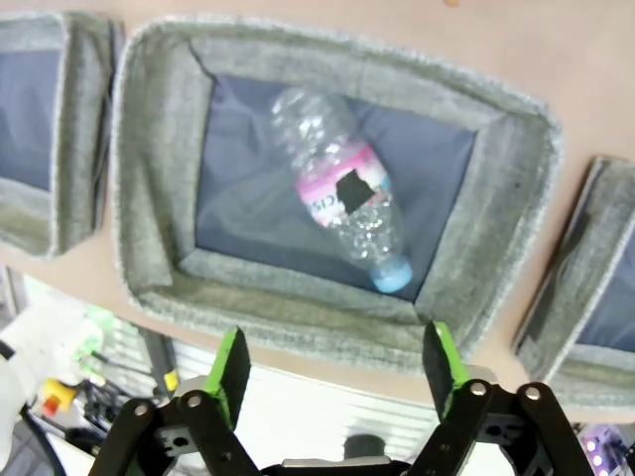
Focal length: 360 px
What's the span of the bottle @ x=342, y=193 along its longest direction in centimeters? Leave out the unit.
17.3
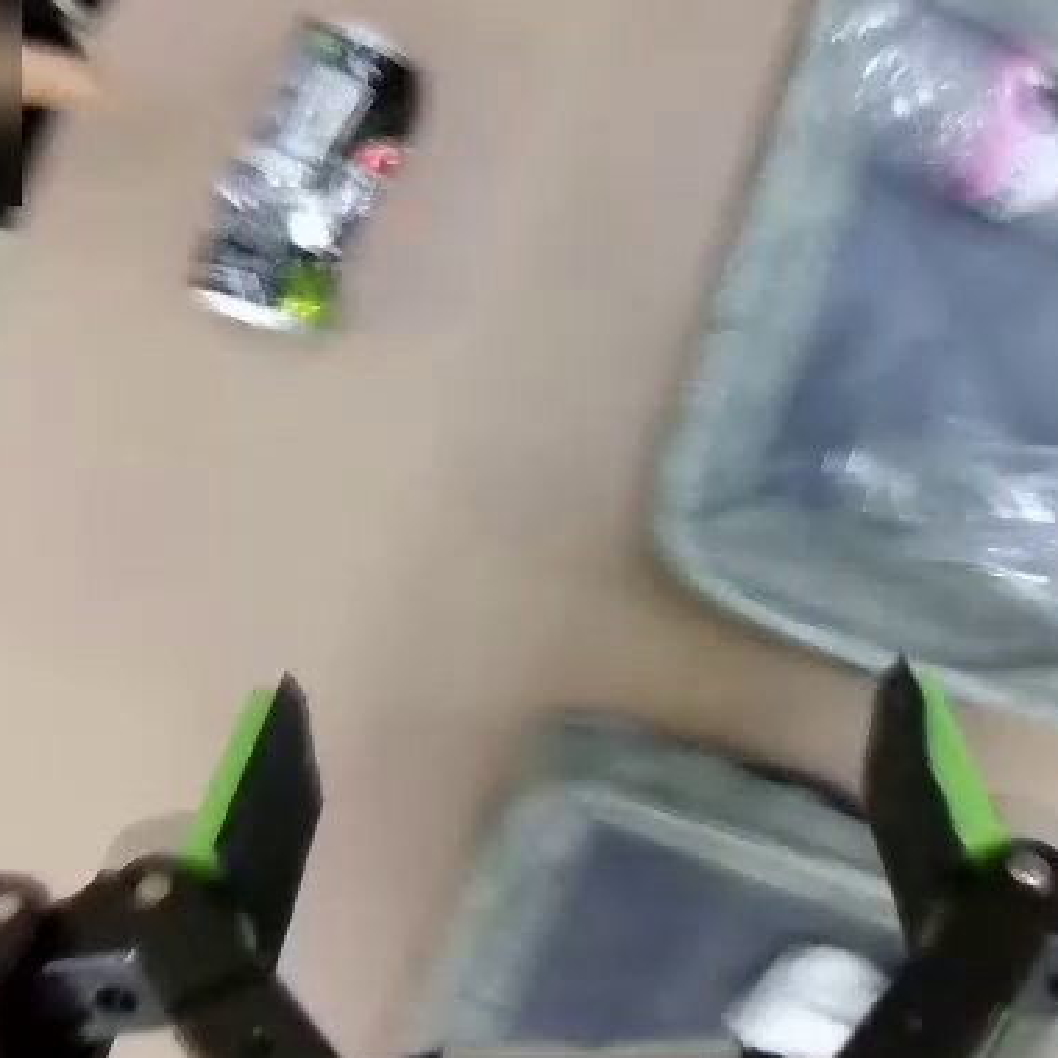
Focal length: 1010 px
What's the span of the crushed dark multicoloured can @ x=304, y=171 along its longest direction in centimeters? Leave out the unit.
11.2
